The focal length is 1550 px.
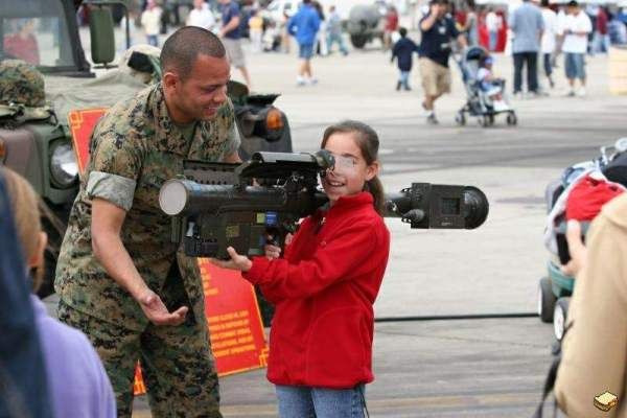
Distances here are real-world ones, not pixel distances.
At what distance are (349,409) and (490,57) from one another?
57.7 ft

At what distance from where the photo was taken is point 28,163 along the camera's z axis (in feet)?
26.4

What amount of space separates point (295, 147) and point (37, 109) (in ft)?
35.3

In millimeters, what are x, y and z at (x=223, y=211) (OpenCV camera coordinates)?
(-248, 7, 4266)

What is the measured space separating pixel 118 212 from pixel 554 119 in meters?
19.5

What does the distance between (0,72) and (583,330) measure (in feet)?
19.5

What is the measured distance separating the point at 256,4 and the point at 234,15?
28288 mm

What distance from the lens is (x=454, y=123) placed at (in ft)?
75.7

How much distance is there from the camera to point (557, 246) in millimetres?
7617

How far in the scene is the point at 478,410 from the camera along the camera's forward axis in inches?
281

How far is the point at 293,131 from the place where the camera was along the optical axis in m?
21.4

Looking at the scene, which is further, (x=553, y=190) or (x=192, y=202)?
(x=553, y=190)

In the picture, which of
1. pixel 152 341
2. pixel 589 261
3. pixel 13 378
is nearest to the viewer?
pixel 13 378

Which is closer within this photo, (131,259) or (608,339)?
(608,339)

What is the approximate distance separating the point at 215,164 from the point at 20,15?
19.1 feet

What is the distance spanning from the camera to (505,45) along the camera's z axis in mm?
47000

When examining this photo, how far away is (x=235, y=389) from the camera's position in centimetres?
757

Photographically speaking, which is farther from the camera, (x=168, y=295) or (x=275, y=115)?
(x=275, y=115)

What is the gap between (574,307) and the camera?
305 centimetres

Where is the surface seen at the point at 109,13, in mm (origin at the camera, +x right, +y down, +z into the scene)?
(-1347, -1292, 10250)

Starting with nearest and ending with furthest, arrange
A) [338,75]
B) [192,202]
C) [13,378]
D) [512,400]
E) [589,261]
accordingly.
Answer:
[13,378], [589,261], [192,202], [512,400], [338,75]

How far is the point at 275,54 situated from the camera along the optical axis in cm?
4934

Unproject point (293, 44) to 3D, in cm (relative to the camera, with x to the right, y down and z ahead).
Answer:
(-71, -575, 5431)
